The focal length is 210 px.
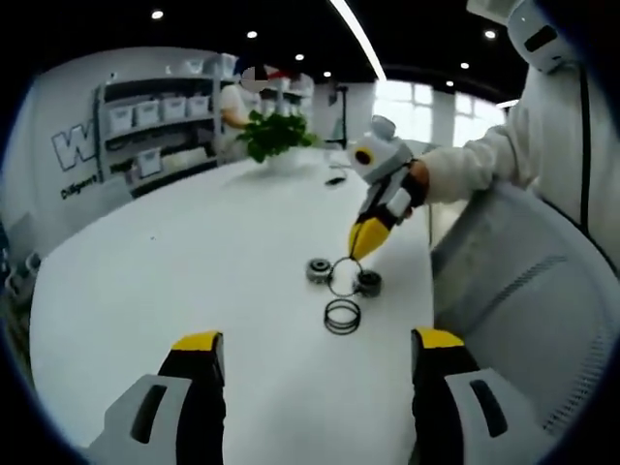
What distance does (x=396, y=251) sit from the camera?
362 millimetres

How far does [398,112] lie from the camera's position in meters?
4.029

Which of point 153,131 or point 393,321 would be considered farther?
point 153,131

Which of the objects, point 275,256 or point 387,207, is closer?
point 387,207

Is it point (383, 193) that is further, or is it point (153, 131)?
point (153, 131)

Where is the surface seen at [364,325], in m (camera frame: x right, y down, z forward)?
(0.060, 0.105, 0.224)

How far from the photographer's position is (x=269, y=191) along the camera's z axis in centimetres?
67.0

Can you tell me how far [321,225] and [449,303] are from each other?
0.302m

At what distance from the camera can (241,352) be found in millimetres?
189

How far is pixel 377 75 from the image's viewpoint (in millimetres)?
3655

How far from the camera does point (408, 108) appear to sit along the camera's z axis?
387.6cm

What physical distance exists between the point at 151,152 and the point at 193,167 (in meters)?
0.692

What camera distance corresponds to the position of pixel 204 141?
7.821 feet

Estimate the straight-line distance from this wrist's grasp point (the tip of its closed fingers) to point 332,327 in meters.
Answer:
0.118

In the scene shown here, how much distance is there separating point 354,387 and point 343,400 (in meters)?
0.018

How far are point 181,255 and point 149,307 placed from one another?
0.140 m

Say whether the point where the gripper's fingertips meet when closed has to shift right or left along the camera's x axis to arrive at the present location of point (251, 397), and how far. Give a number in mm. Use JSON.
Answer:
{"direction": "left", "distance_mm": 63}

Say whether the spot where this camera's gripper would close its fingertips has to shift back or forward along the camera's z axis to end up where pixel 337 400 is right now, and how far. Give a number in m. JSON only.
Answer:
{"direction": "forward", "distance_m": 0.030}

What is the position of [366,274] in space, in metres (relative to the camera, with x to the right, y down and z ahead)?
(0.072, 0.051, 0.277)

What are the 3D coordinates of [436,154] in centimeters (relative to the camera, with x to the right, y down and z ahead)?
(19.7, -13.5, 27.2)

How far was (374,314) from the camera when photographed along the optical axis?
0.239 meters

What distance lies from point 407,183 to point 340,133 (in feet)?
6.875

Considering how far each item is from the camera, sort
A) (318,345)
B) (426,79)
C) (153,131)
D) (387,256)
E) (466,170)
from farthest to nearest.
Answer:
(426,79), (153,131), (387,256), (466,170), (318,345)

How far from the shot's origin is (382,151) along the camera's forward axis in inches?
9.43

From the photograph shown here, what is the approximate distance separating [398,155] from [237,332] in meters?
0.295

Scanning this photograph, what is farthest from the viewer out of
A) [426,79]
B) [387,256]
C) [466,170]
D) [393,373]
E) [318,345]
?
[426,79]

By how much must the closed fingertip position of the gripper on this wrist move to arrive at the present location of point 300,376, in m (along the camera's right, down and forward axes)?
(-0.017, 0.077, 0.053)
